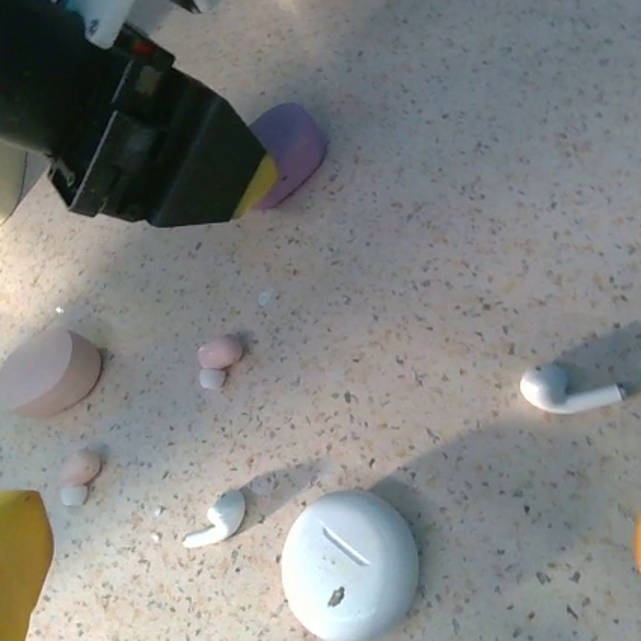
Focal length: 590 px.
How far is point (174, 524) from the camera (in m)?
0.260
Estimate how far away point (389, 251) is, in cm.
26.7
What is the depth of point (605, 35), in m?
0.261
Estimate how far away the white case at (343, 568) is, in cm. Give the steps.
True span ≈ 4.8 cm
Endpoints: (283, 589), (415, 545)
Span in the image = sqrt((415 - 283)^2 + (589 - 545)^2) = 139 px
Depth = focal length * true span / span in the image = 590 * 4.8 / 139 = 20.4 cm
